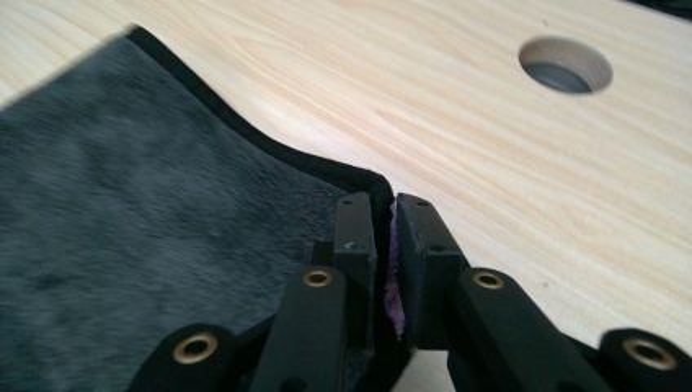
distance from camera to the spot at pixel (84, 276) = 4.9 inches
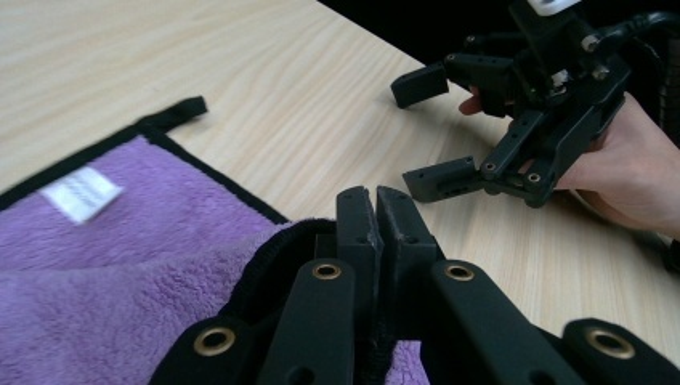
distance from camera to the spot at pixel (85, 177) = 5.9 inches
